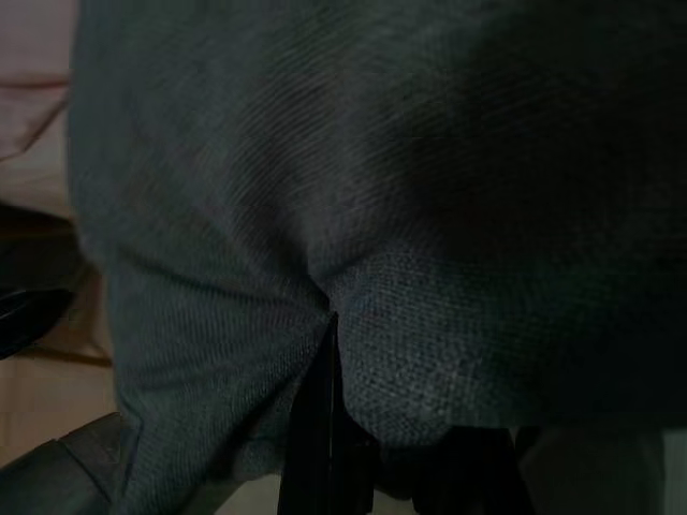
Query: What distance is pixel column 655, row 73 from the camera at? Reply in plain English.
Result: I'd say 0.06 meters.
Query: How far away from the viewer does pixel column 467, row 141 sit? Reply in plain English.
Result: Approximately 0.06 meters.
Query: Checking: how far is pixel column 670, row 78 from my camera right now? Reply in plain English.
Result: Its depth is about 0.06 meters.
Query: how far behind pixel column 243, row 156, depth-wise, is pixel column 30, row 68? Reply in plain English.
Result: Looks like 0.29 meters.
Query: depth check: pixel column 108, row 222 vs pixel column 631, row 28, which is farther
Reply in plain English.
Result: Pixel column 108, row 222, it's more distant.
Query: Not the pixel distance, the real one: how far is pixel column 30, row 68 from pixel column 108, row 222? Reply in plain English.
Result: Approximately 0.35 meters.
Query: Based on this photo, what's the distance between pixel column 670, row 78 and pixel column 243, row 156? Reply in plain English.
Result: Just about 0.06 meters.
